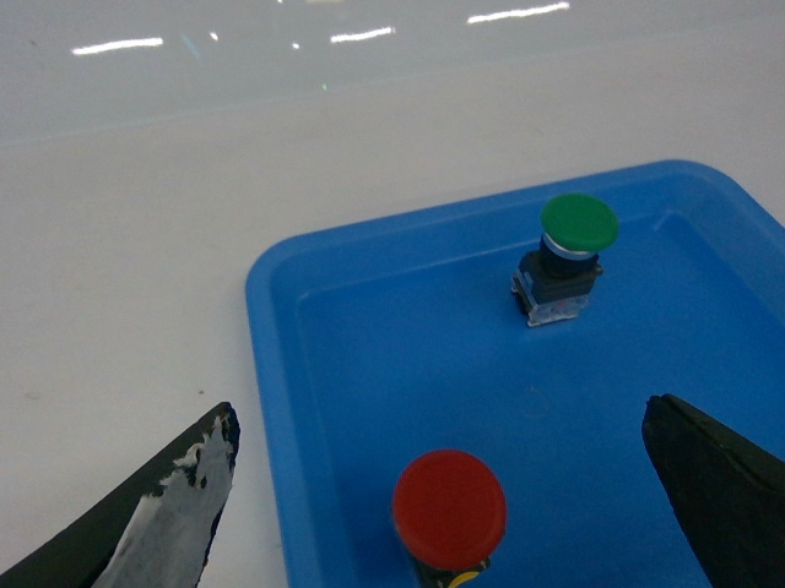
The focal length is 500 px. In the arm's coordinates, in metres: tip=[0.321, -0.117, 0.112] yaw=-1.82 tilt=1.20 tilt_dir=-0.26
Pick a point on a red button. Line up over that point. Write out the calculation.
Red button: at (449, 510)
Spot straight below the gripper: (428, 522)
Error right in the image ≈ 0.006 m
Error up in the image ≈ 0.004 m
Image right, in the arm's axes = (cos(yaw), sin(yaw)) = (cos(-1.82), sin(-1.82)) = (-0.247, -0.969)
Image up, in the arm's axes = (-sin(yaw), cos(yaw)) = (0.969, -0.247)
Move = error right × image right + error up × image up = 0.006 × (-0.247, -0.969) + 0.004 × (0.969, -0.247) = (0.002, -0.007) m
Goal = tip + move = (0.321, -0.117) + (0.002, -0.007) = (0.323, -0.124) m
Distance to move = √(0.002² + (-0.007)²) = 0.007 m
Lined up before the move (within 0.02 m)? 0.007 < 0.02, so yes
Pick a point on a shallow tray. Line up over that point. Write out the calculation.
Shallow tray: at (265, 320)
Spot straight below the gripper: (428, 522)
Error right in the image ≈ -0.077 m
Error up in the image ≈ 0.111 m
Image right, in the arm's axes = (cos(yaw), sin(yaw)) = (cos(-1.82), sin(-1.82)) = (-0.247, -0.969)
Image up, in the arm's axes = (-sin(yaw), cos(yaw)) = (0.969, -0.247)
Move = error right × image right + error up × image up = -0.077 × (-0.247, -0.969) + 0.111 × (0.969, -0.247) = (0.127, 0.047) m
Goal = tip + move = (0.321, -0.117) + (0.127, 0.047) = (0.448, -0.070) m
Distance to move = √(0.127² + 0.047²) = 0.135 m
Lined up before the move (within 0.02 m)? 0.135 ≥ 0.02, so no
